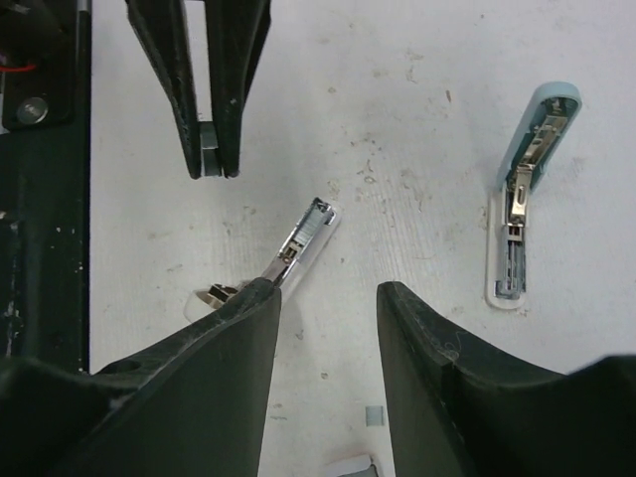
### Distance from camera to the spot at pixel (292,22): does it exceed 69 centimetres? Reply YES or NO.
NO

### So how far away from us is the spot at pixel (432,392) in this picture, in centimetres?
7.0 centimetres

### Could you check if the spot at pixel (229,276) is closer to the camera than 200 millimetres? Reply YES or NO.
NO

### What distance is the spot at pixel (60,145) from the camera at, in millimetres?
426 millimetres

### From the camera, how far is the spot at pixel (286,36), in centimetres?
43.6 centimetres

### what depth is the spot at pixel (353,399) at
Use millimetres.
336 millimetres

